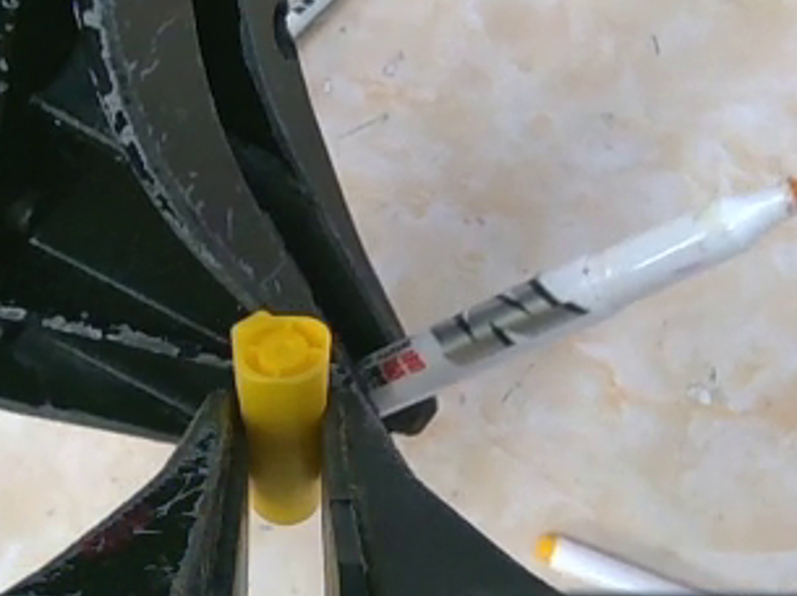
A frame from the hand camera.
> Tell me how wide the yellow cap at 283,351 is. Answer in mm.
Best guess: 10 mm.
> what depth is the yellow cap at 283,351 at
Answer in mm.
Looks like 125 mm.
